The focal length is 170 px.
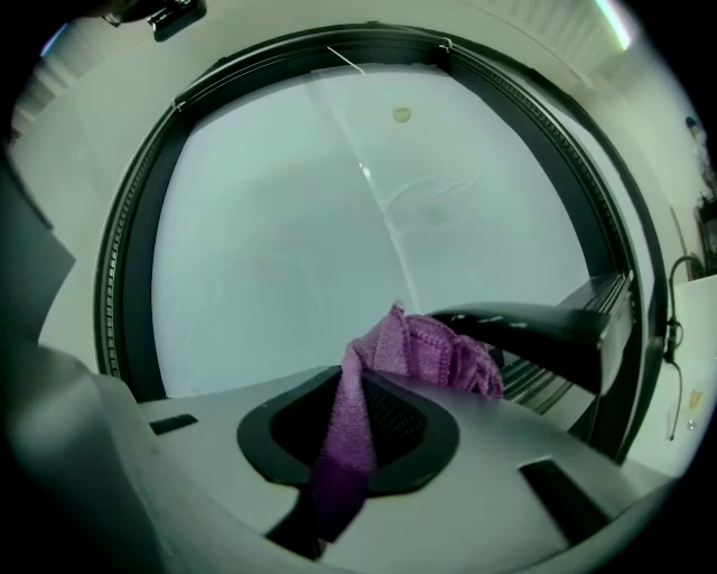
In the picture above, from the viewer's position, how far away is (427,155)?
0.200 metres

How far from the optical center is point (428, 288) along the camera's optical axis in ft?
0.571

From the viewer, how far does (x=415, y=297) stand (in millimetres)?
173

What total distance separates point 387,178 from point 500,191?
177 mm

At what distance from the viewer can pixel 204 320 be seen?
0.563 feet

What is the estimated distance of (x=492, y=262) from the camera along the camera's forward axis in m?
0.176

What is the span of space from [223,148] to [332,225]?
0.298 m

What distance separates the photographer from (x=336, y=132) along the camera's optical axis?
209 millimetres

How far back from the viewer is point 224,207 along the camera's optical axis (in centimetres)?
19.5

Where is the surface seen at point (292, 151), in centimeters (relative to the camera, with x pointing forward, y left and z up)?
(20.5, 9.8, 19.7)

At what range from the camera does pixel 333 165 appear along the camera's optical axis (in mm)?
199

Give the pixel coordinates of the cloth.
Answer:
(431, 348)

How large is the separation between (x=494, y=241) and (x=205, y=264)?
38.4cm

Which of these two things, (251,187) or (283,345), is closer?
(283,345)

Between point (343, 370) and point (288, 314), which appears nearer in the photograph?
point (343, 370)

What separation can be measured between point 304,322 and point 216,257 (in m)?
0.151

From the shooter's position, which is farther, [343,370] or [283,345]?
[283,345]

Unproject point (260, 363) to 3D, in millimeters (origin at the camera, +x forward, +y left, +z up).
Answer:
(164, 110, -90)
